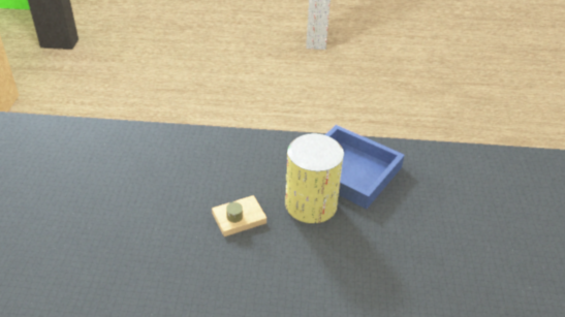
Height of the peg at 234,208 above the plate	1.8 cm
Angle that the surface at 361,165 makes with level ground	0 deg
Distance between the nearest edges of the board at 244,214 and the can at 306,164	3.6 cm
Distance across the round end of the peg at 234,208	2.4 cm
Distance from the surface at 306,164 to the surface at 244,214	12.8 cm
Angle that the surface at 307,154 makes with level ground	0 deg
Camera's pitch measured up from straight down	48 deg
